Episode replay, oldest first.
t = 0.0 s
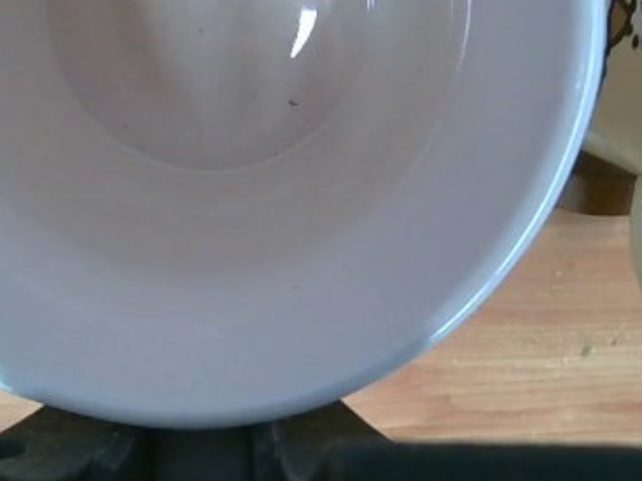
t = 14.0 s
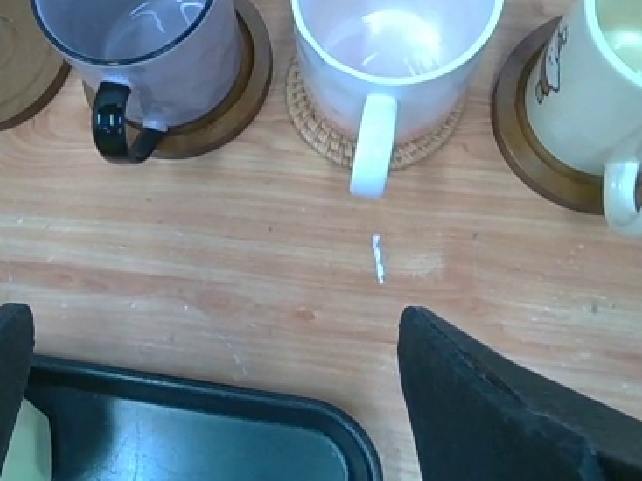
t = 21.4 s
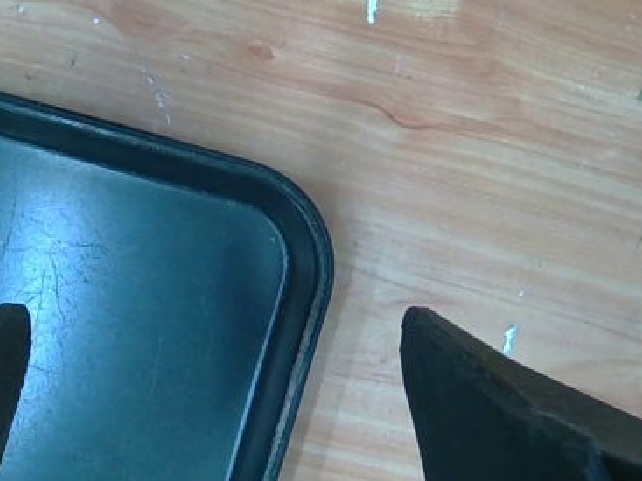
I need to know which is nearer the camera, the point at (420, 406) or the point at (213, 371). The point at (420, 406).
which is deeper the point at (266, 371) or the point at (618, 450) The point at (266, 371), I'd say.
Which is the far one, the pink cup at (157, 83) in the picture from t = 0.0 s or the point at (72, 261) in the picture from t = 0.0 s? The pink cup at (157, 83) in the picture from t = 0.0 s is further.
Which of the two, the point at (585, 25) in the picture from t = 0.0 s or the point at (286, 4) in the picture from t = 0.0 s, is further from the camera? The point at (286, 4) in the picture from t = 0.0 s is further.
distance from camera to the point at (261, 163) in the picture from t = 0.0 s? 13.7 cm.
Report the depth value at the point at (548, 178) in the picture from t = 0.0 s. It's 7.5 cm away.
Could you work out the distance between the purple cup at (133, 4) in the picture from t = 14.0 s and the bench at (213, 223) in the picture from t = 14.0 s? The distance is about 12.9 cm.
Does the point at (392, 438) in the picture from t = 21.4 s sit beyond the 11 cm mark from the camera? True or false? true
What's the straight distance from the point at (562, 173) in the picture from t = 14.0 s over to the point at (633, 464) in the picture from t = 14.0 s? That's roughly 30.7 cm.
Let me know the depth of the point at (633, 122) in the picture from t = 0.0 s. I'd estimate 12.8 cm.
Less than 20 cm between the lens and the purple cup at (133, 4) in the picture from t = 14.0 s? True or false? false
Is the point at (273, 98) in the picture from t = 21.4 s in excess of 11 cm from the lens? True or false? true
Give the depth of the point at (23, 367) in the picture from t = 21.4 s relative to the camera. Depth: 14.4 cm.
